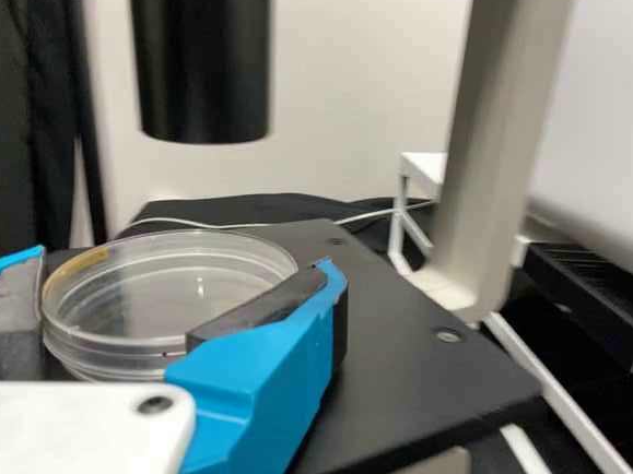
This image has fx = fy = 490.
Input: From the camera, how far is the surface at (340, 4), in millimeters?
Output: about 772 millimeters
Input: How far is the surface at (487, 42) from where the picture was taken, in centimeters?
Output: about 20.9 centimeters
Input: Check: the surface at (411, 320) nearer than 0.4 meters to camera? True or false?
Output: true
